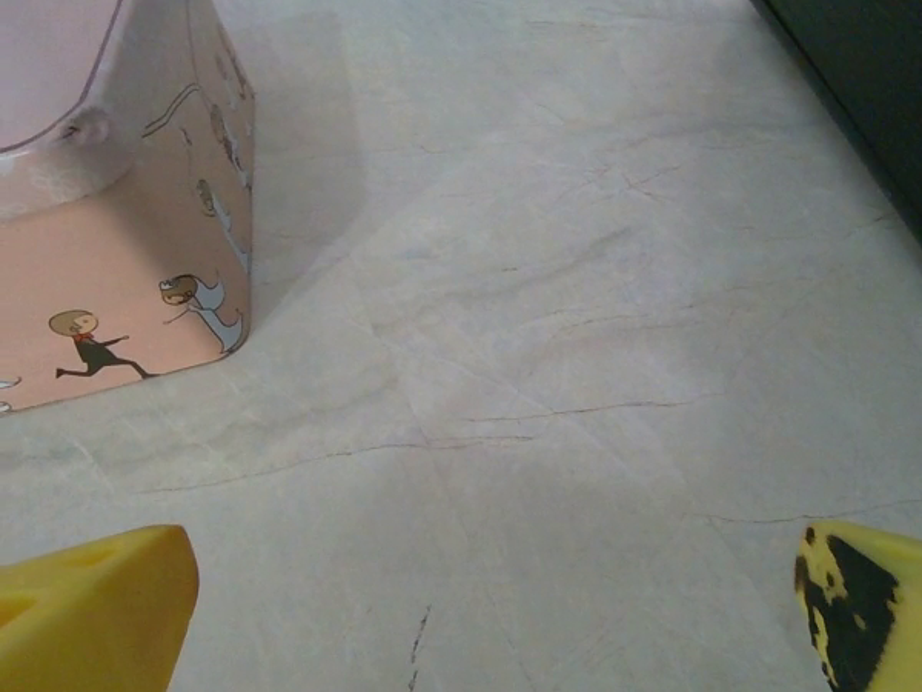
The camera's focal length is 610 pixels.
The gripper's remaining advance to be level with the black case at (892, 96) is 121 mm.
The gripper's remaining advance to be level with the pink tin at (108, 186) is 74 mm.
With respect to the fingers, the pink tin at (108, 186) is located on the left.
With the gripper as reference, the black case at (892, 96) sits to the right.
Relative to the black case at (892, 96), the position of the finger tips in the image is lower.
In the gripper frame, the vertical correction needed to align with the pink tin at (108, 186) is 40 mm up.
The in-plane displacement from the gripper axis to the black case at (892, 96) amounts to 118 mm to the right and 56 mm up.
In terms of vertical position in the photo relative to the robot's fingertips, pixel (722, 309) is further up.
